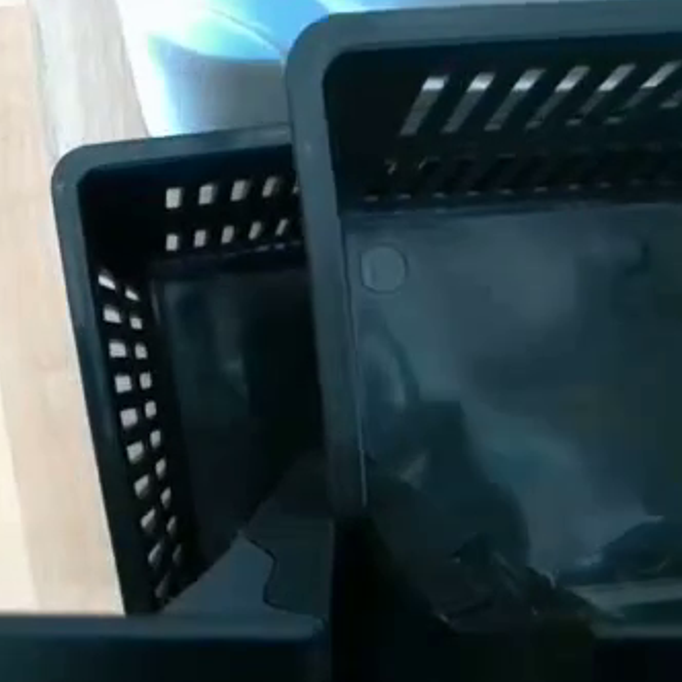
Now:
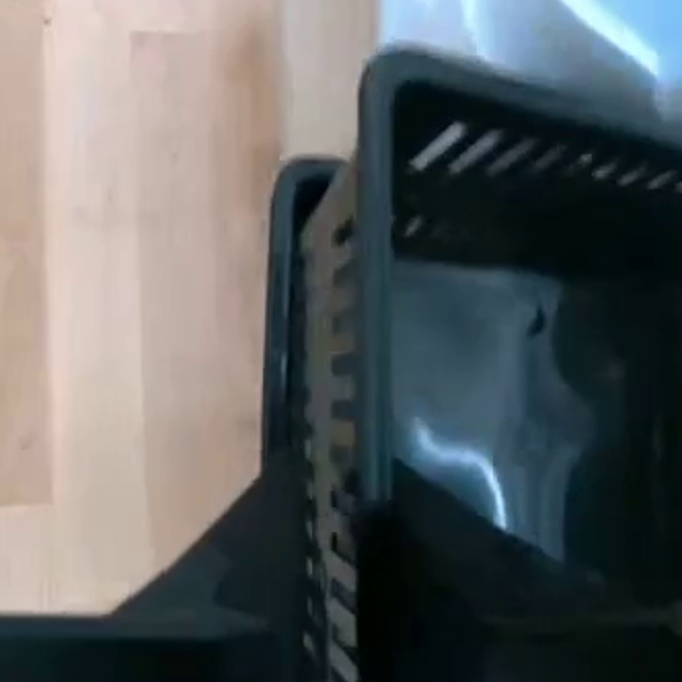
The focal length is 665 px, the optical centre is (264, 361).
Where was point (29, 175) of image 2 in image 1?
out of view
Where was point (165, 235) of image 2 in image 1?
[5, 222]
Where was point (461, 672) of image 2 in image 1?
on the gripper
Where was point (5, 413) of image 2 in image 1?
out of view
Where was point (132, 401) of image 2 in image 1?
out of view
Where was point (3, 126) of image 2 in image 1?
out of view
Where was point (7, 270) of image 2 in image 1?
out of view
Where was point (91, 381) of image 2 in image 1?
out of view
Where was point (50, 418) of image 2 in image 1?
out of view
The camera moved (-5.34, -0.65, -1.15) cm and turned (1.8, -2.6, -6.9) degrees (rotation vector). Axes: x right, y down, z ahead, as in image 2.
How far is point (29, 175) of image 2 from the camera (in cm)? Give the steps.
In image 1: out of view, so can't triangulate
Depth ≈ 34.0 cm
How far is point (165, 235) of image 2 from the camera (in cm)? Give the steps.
In image 1: (5, 222)
Lens distortion: small
Corrected for the turn = (5, 222) rotated by (-1.8, 2.6, 6.9) degrees = (57, 218)
Disparity in x = 57 - 165 = -108 px
Pixels from centre = 57 - 264 = -207 px
Depth = (focal length · move right - pixels from centre · move ahead) / disparity = (665 · (-5.34) - (-207) · (-1.15)) / (-108) = (-3551.1 - 238.05) / (-108) = -3789.15 / (-108) = 35.1 cm
